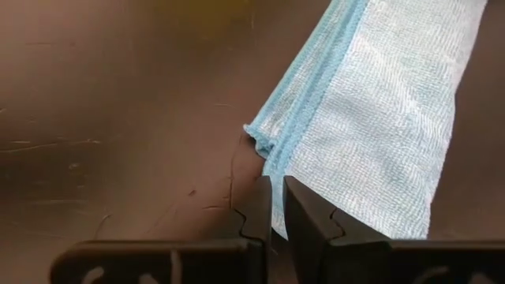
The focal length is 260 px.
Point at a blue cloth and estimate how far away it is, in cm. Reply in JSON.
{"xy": [349, 129], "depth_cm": 15.9}
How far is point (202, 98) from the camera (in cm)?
17.2
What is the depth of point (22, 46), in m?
0.167
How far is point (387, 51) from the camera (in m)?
0.176
